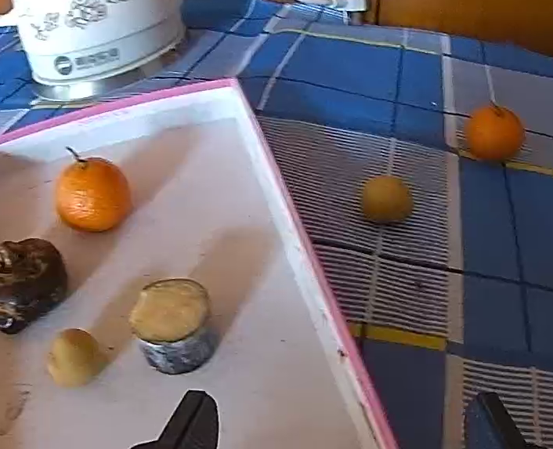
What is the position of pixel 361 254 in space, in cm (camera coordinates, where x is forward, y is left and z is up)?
(23.9, -4.2, -1.5)

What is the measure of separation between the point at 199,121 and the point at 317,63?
0.415ft

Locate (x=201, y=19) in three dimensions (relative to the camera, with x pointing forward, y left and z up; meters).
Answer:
(0.485, 0.085, 0.221)

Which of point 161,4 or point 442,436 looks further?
point 161,4

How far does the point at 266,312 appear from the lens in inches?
8.28

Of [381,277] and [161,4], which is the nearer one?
[381,277]

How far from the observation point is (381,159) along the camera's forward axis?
0.974 feet

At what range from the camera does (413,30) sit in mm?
455

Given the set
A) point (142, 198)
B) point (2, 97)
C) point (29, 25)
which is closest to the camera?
point (142, 198)

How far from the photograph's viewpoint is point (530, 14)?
0.44 metres

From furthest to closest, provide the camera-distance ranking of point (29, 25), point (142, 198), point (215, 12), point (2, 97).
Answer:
point (215, 12)
point (2, 97)
point (29, 25)
point (142, 198)

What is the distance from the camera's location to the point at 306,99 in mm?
343

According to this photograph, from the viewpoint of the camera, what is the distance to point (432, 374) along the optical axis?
18.7 cm

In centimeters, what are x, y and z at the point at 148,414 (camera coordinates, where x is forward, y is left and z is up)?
(17.7, 5.3, -7.4)

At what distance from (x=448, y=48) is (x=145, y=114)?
0.957ft

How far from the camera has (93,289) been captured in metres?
0.23

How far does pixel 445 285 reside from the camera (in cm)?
22.4

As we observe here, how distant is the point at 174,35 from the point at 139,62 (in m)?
0.04

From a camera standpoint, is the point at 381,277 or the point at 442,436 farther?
the point at 381,277

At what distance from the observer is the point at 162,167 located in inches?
11.40

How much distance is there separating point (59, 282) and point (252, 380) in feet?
0.34

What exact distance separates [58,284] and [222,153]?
0.428 ft

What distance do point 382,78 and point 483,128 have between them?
115 mm
